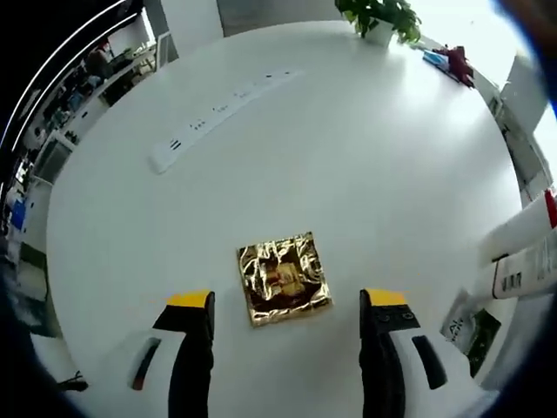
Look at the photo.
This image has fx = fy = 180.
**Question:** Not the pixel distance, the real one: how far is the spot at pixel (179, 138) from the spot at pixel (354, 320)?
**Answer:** ~28.3 centimeters

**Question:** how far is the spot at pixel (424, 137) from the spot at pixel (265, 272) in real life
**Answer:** ~27.0 centimeters

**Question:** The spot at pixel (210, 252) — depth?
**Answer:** ~14.5 centimeters

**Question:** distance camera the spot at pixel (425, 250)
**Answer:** ~13.2 centimeters

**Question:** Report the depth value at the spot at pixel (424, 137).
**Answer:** ~19.2 centimeters

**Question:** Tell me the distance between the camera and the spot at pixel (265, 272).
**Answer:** ~13.6 centimeters

